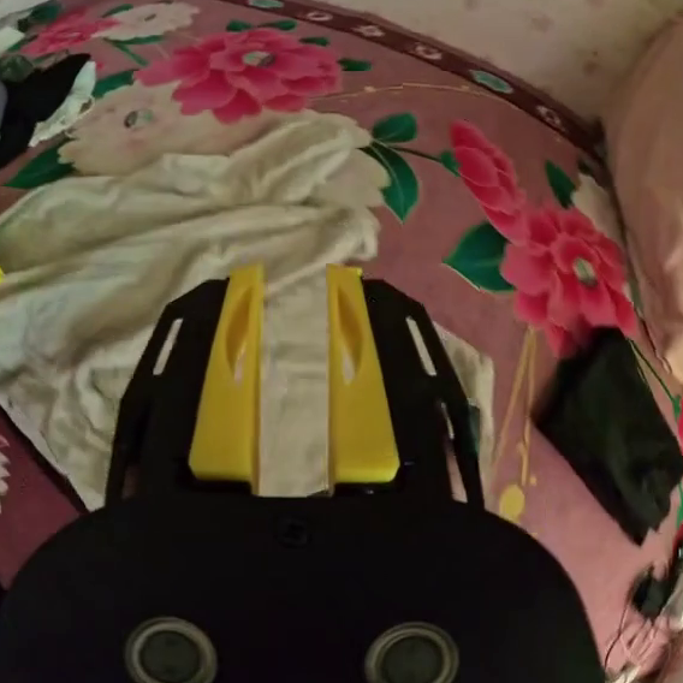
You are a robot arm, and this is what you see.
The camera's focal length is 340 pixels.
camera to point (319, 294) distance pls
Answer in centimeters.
Roughly 52.4cm.
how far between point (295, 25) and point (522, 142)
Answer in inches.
Roughly 38.2in.
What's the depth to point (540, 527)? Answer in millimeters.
Roughly 483mm.
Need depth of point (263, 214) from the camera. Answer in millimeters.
Roughly 545mm.
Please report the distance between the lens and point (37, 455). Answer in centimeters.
Roughly 34.1cm.
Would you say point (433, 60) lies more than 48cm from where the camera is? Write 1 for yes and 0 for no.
1
